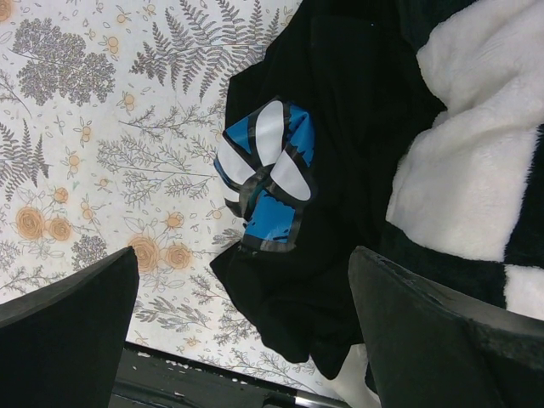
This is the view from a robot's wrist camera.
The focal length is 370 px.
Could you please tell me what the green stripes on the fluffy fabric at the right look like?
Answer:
It has no green; it's black and white.
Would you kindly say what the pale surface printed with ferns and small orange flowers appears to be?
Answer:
It appears to be a sheet or covering with a botanical print.
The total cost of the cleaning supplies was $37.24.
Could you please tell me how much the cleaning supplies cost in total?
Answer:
The cleaning supplies cost $37.24 in total.
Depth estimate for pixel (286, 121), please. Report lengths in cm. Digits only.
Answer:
27.8
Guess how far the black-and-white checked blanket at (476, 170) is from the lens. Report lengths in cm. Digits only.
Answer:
19.1
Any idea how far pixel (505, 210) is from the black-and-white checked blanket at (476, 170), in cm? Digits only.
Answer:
2.3
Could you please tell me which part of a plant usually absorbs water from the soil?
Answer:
The roots.
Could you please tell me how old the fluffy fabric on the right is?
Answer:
Sorry, the photo can't show its age.
